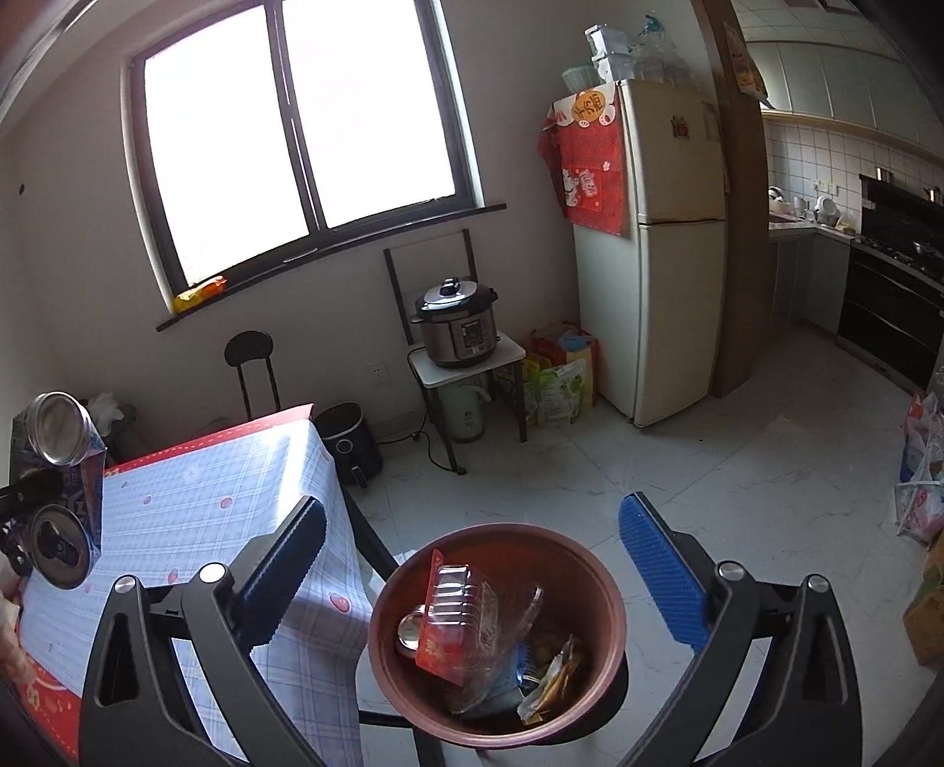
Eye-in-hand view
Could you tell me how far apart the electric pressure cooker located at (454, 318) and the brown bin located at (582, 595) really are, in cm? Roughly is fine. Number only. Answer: 97
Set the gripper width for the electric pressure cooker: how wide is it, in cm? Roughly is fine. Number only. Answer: 29
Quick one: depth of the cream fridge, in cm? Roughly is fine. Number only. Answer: 110
